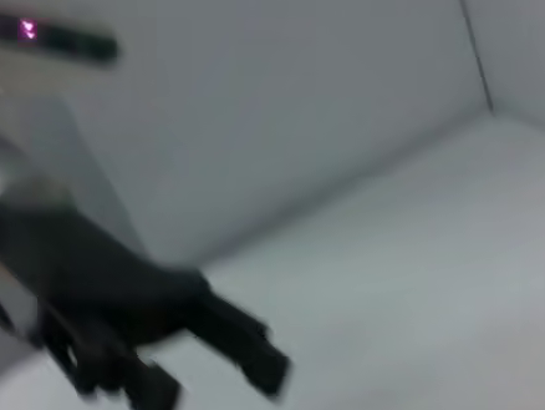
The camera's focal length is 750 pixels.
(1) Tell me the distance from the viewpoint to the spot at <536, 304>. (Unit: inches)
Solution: 23 in.
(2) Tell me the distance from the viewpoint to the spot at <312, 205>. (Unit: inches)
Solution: 34 in.
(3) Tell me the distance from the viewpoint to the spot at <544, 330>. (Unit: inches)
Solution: 22 in.
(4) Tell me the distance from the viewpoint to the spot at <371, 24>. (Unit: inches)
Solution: 32 in.
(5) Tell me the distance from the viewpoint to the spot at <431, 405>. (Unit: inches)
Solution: 21 in.
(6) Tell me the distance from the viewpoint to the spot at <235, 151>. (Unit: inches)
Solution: 33 in.
